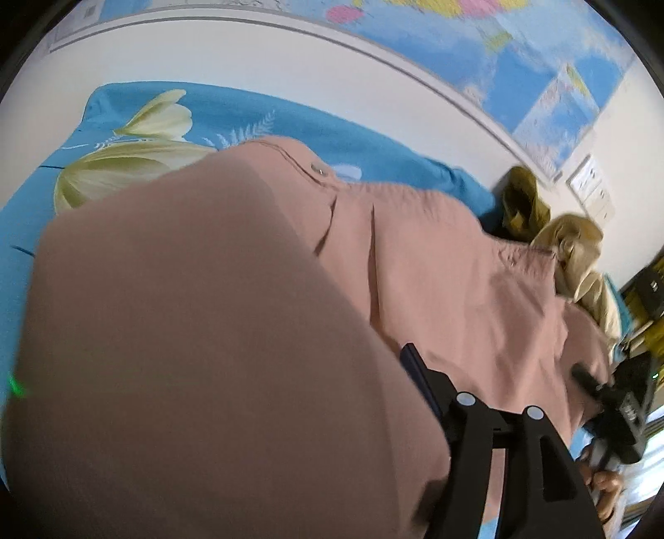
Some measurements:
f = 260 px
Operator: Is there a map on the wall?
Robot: Yes, there is.
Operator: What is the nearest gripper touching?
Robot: Pinkish fabric, apparently a garment.
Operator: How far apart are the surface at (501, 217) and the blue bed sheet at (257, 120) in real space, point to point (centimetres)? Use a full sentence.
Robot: From the surface at (501, 217) to the blue bed sheet at (257, 120) it is 38.6 centimetres.
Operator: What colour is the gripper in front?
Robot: The gripper is black.
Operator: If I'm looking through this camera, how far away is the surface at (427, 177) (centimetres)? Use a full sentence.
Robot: The distance between the lens and the surface at (427, 177) is 31.1 centimetres.
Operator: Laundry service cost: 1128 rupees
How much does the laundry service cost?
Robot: The laundry service costs 1128 rupees.
